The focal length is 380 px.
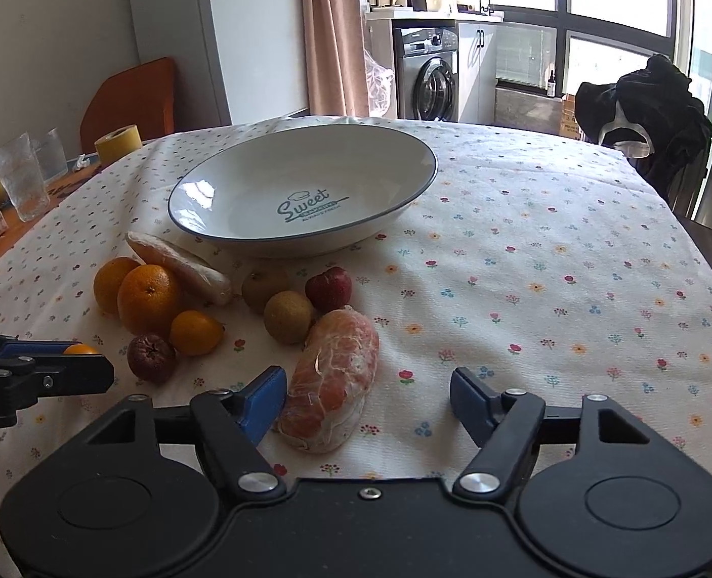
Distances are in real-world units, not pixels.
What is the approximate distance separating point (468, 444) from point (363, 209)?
0.190 m

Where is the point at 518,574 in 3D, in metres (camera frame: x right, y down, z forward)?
(0.021, 0.037, 0.035)

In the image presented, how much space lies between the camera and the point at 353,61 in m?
1.161

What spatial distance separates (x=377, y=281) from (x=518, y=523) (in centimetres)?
18.4

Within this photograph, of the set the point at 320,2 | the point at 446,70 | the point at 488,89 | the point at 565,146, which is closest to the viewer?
the point at 565,146

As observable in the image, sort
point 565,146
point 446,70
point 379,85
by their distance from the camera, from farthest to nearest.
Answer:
point 446,70 > point 379,85 > point 565,146

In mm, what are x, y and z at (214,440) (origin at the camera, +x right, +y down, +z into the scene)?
(-29, 31, 70)

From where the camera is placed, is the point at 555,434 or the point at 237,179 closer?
the point at 555,434

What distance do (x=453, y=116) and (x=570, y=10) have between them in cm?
124.4

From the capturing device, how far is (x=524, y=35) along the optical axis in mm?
2048

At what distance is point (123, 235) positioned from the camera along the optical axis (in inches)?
11.46

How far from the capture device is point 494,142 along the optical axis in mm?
399

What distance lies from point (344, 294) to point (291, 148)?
21.0 cm

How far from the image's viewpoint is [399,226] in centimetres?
27.0

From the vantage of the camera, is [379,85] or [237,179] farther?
[379,85]

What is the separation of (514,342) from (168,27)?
1.289 m

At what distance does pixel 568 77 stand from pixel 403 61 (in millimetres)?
1497

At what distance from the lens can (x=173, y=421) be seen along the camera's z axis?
0.081 metres

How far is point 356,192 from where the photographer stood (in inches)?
11.87

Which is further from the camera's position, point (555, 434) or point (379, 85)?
point (379, 85)

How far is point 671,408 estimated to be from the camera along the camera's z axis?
5.14 inches

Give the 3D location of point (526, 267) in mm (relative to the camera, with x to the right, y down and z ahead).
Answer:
(107, -13, 221)

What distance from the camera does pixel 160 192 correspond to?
355mm
